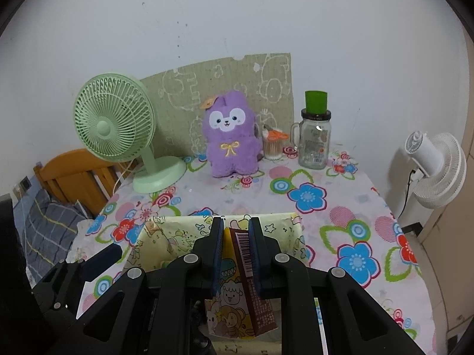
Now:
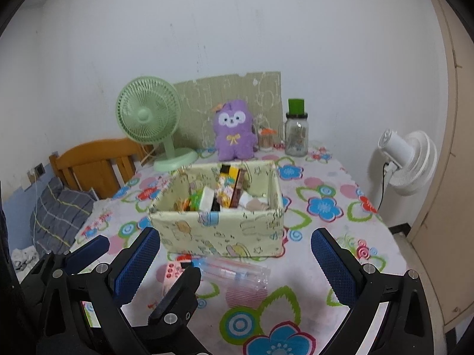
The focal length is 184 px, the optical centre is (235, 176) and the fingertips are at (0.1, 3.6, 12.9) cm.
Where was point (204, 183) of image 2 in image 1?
[189, 240]
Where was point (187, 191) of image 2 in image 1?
[166, 249]
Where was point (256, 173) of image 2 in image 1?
[268, 230]
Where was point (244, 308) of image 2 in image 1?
out of view
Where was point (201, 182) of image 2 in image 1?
[184, 239]
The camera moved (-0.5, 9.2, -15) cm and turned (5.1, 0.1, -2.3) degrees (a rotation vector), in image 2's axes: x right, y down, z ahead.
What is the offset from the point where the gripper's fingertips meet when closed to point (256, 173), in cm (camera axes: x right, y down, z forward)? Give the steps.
In image 1: (268, 230)
Lens distortion: small
With the camera's turn undone = (268, 230) rotated by (-5.1, -0.1, 2.3) degrees = (266, 250)
Disparity in y = 250 - 173 = 77 px
Pixels from centre = 250 - 176 = 74 px
Depth = (focal length * move down - pixels from centre * move ahead) / disparity = (184 * 9.2 - 74 * (-15)) / 77 = (1692.8 - (-1110)) / 77 = 2802.8 / 77 = 36.4 cm
Right of the camera ≈ 4.3 cm
Down from the camera ≈ -0.7 cm
From the fingertips = (right, down, depth) - fingertips = (4.3, -0.7, 36.4) - (0.1, 3.6, 12.9) = (4.2, -4.3, 23.5) cm
Between the fingers? no
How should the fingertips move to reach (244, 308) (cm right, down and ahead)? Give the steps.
In image 1: out of view, so can't triangulate
Estimated depth ≈ 19.7 cm
Right of the camera ≈ 1.2 cm
Down from the camera ≈ 17.4 cm
From the fingertips = (right, down, depth) - fingertips = (1.2, 17.4, 19.7) - (0.1, 3.6, 12.9) = (1.1, 13.8, 6.8) cm
Between the fingers? no
